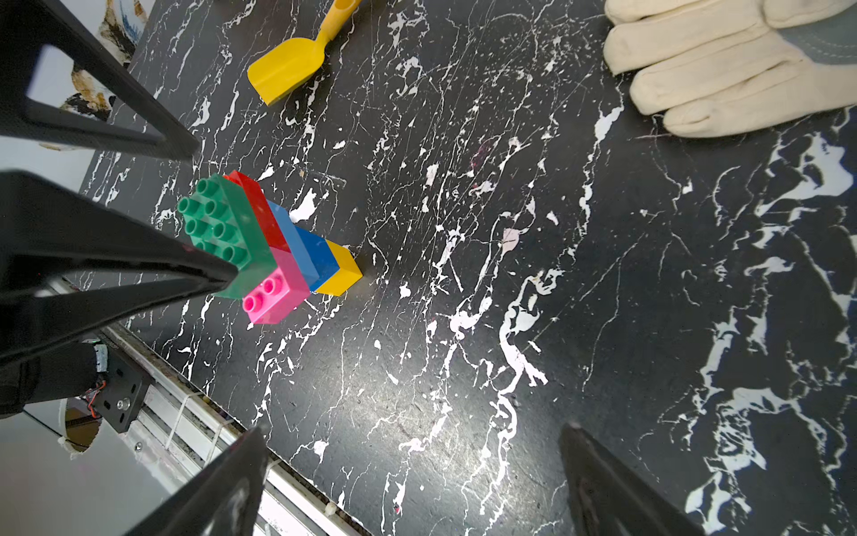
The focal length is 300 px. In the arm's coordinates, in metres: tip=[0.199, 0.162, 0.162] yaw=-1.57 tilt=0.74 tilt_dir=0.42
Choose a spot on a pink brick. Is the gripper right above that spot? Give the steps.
Pink brick: at (281, 293)
Where the gripper would land: (485, 380)
Gap right in the picture: about -0.099 m
Gap up in the picture: about 0.053 m
Picture right, in the arm's axes = (cos(yaw), sin(yaw)) = (cos(-1.57), sin(-1.57)) = (0.001, -1.000)
Picture up, in the arm's axes = (-sin(yaw), cos(yaw)) = (1.000, 0.001)
Move = gap right * picture right + gap up * picture up = -0.099 * (0.001, -1.000) + 0.053 * (1.000, 0.001) = (0.053, 0.099) m
New position = tip + move = (0.199, 0.162) + (0.053, 0.099) = (0.252, 0.261) m
Distance to move = sqrt(0.053^2 + 0.099^2) = 0.112 m
Lined up (within 0.02 m)? 0.112 >= 0.02, so no
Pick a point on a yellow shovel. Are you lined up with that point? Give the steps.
Yellow shovel: at (293, 62)
Where the gripper would land: (485, 380)
Gap right in the picture: about -0.206 m
Gap up in the picture: about 0.322 m
Picture right, in the arm's axes = (cos(yaw), sin(yaw)) = (cos(-1.57), sin(-1.57)) = (0.001, -1.000)
Picture up, in the arm's axes = (-sin(yaw), cos(yaw)) = (1.000, 0.001)
Move = gap right * picture right + gap up * picture up = -0.206 * (0.001, -1.000) + 0.322 * (1.000, 0.001) = (0.322, 0.206) m
New position = tip + move = (0.199, 0.162) + (0.322, 0.206) = (0.521, 0.368) m
Distance to move = sqrt(0.322^2 + 0.206^2) = 0.382 m
Lined up (within 0.02 m)? 0.382 >= 0.02, so no
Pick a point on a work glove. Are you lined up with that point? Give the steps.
Work glove: at (733, 75)
Where the gripper would land: (485, 380)
Gap right in the picture: about 0.171 m
Gap up in the picture: about 0.191 m
Picture right, in the arm's axes = (cos(yaw), sin(yaw)) = (cos(-1.57), sin(-1.57)) = (0.001, -1.000)
Picture up, in the arm's axes = (-sin(yaw), cos(yaw)) = (1.000, 0.001)
Move = gap right * picture right + gap up * picture up = 0.171 * (0.001, -1.000) + 0.191 * (1.000, 0.001) = (0.191, -0.171) m
New position = tip + move = (0.199, 0.162) + (0.191, -0.171) = (0.390, -0.009) m
Distance to move = sqrt(0.191^2 + (-0.171)^2) = 0.256 m
Lined up (within 0.02 m)? 0.256 >= 0.02, so no
